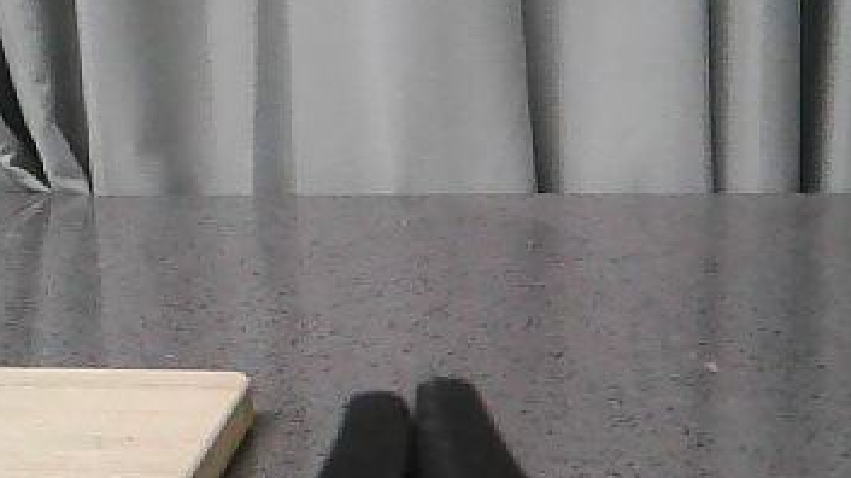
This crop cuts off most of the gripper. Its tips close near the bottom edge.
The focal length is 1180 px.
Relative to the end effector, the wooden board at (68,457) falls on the left.
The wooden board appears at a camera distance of 374 mm.
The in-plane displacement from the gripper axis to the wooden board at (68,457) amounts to 108 mm to the left and 150 mm down.
